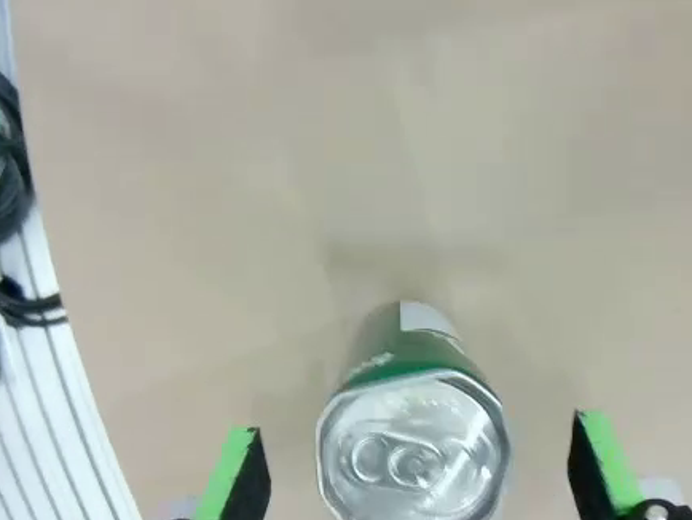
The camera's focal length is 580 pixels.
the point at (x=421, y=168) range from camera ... 24.6 centimeters
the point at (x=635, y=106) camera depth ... 23.3 centimeters
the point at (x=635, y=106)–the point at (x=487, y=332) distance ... 12.3 centimeters
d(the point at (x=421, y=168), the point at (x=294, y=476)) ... 15.4 centimeters
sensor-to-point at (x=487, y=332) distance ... 24.8 centimeters
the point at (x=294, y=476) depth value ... 26.2 centimeters
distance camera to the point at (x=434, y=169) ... 24.5 centimeters
